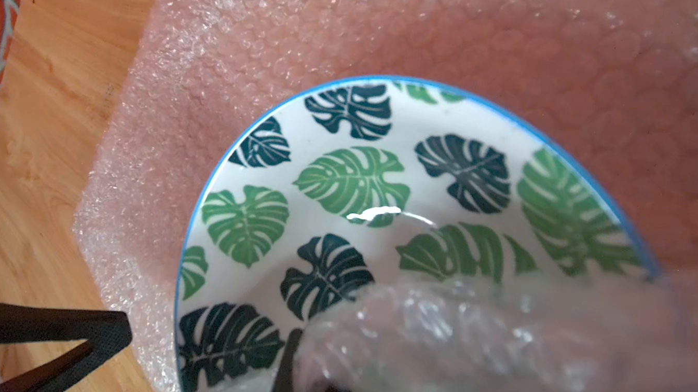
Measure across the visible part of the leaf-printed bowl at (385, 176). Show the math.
Real size ≈ 12.9 cm
Opposite edges: (182, 257), (573, 159)
Size in the image = sqrt((573 - 182)^2 + (257 - 159)^2) = 403 px
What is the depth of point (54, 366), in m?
0.15
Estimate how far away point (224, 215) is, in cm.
13.5
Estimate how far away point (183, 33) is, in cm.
21.6
